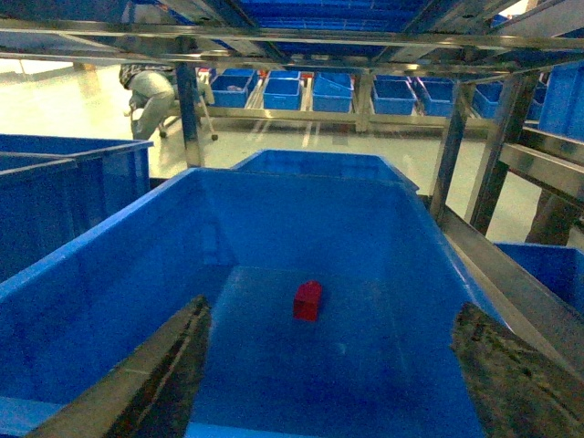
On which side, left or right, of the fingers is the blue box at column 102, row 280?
Left
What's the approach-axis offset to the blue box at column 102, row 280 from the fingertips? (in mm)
179 mm
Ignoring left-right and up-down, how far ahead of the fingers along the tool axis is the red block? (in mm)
296 mm
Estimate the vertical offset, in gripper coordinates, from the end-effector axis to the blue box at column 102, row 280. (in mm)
134 mm down
